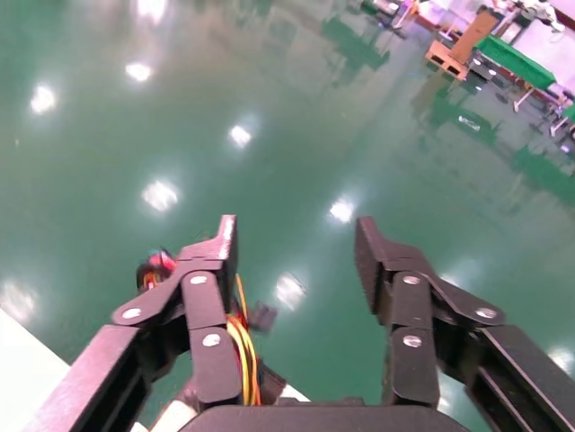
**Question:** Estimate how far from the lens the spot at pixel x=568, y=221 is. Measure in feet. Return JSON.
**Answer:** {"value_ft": 11.6}

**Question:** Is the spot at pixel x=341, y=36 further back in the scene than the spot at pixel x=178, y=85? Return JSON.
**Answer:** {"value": true}

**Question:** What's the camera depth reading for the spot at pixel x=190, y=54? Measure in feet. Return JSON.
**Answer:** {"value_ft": 8.3}

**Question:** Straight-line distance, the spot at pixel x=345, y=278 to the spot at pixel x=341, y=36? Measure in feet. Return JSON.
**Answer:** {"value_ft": 10.1}

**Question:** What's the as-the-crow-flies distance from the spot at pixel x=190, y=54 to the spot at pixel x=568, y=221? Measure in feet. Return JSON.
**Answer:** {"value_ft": 11.3}

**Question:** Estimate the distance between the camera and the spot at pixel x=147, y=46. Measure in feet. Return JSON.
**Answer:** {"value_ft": 7.8}

